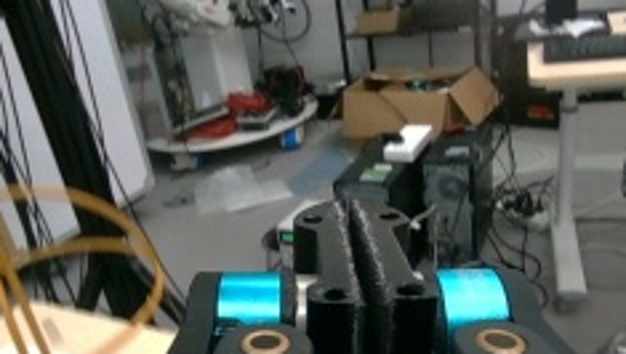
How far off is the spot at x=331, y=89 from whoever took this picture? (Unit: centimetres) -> Maybe 337.3 cm.
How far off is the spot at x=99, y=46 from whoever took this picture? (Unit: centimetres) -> Maybe 224.4 cm.
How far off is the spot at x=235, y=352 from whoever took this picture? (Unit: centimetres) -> Maybe 6.7 cm.
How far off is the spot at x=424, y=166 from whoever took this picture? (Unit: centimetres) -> Maybe 173.2 cm.
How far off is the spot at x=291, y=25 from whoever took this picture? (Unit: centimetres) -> Maybe 348.5 cm.
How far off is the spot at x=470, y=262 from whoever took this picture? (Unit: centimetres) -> Maybe 177.2 cm.
